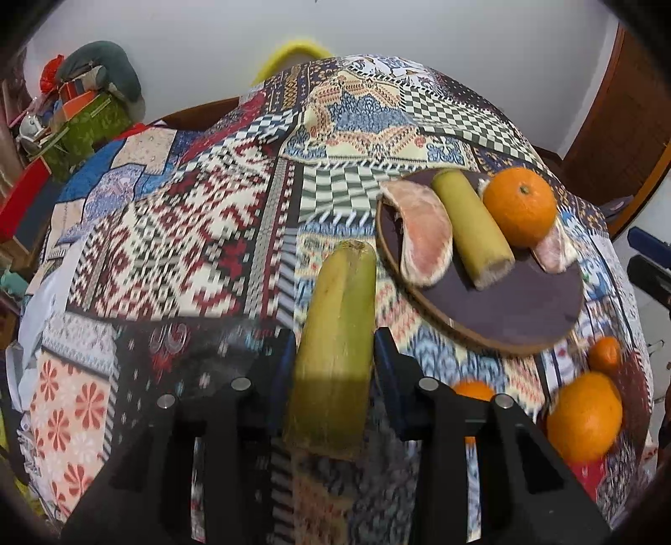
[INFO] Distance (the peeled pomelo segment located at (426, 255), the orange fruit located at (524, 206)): 9 centimetres
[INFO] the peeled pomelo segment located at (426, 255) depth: 15 centimetres
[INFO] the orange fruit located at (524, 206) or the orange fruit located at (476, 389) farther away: The orange fruit located at (524, 206)
